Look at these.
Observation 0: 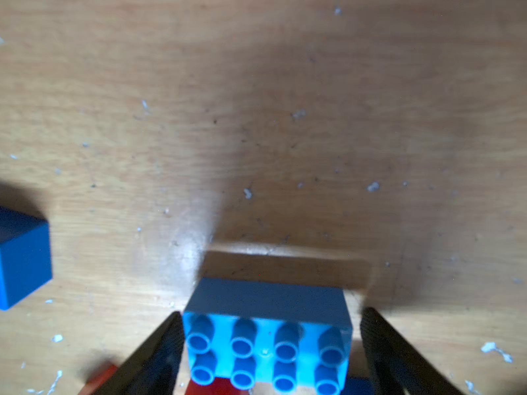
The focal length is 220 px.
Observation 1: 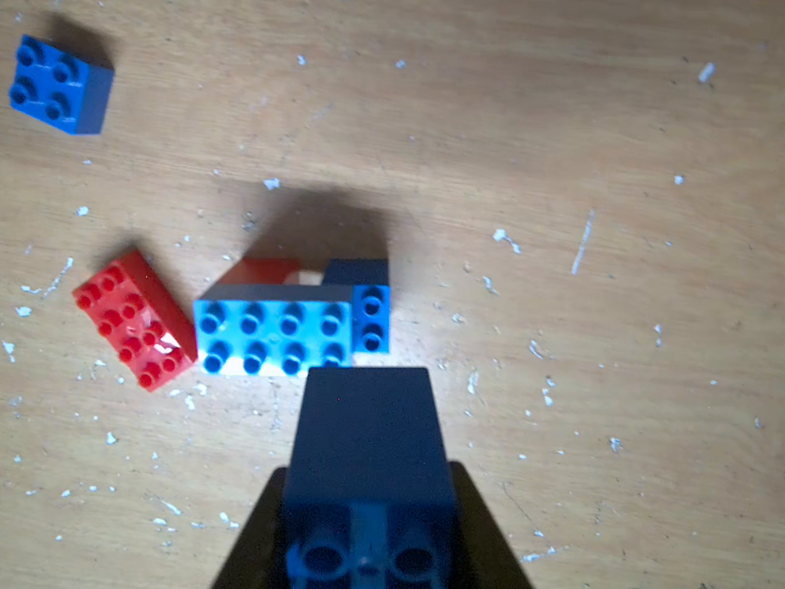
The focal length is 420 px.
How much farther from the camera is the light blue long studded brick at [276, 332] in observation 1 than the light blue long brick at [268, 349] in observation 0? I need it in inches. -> 3.3 inches
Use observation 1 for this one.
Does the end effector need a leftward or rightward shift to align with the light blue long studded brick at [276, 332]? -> Left
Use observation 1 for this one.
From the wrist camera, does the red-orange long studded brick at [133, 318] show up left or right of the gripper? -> Left
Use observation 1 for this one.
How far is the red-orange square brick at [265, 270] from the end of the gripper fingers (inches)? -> 5.1 inches
